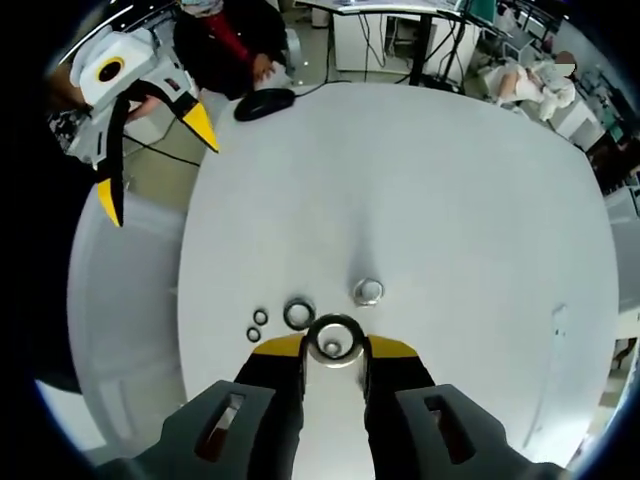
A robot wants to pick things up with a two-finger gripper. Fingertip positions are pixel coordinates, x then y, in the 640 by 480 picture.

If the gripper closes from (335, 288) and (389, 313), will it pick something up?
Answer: Yes

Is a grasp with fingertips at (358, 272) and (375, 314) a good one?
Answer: Yes

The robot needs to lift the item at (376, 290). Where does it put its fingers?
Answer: [[360, 272], [373, 314]]

